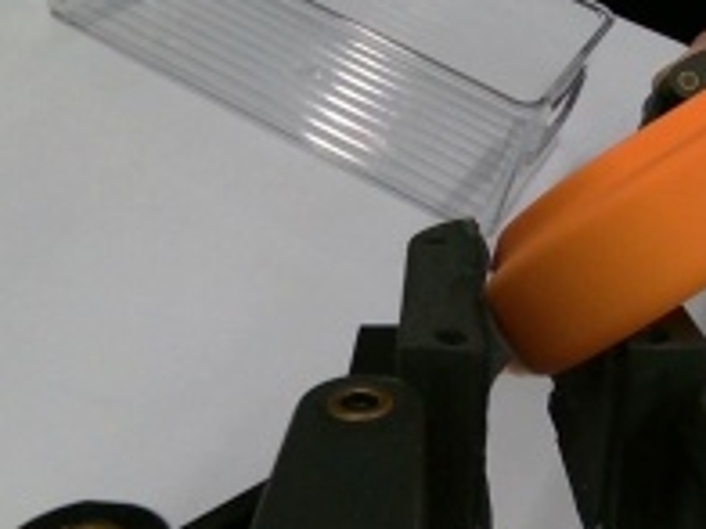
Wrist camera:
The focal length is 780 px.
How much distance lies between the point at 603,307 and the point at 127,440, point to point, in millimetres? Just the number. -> 214
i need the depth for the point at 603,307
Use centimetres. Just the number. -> 8.3
